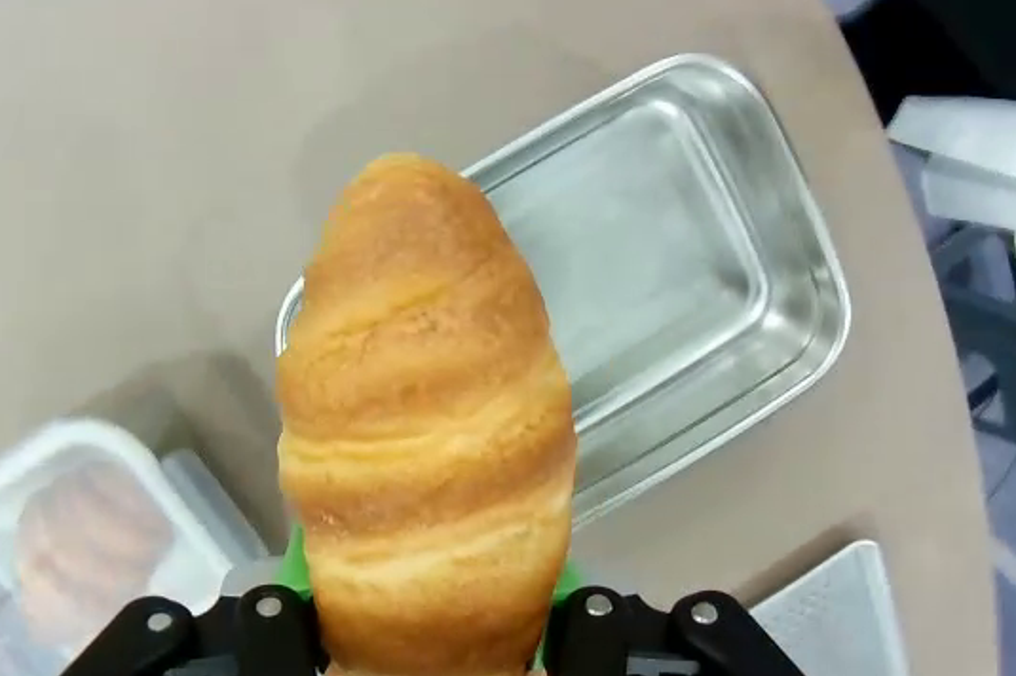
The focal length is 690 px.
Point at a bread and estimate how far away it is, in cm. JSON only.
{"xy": [430, 435], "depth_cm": 9.8}
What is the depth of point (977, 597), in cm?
31.1
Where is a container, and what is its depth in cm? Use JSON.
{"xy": [658, 207], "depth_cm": 26.1}
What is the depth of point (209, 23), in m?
0.251
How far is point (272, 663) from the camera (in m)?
0.088
